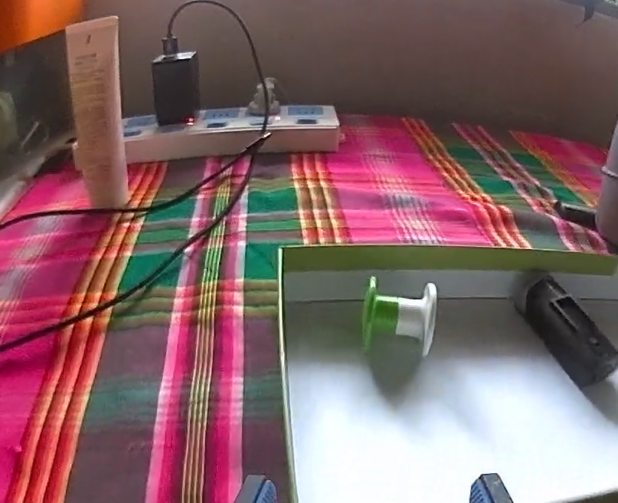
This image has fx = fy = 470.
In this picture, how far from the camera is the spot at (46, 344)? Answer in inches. ~8.8 inches
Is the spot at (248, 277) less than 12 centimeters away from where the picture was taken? No
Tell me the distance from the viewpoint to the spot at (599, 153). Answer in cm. ~54.1 centimeters
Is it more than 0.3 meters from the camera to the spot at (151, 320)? No
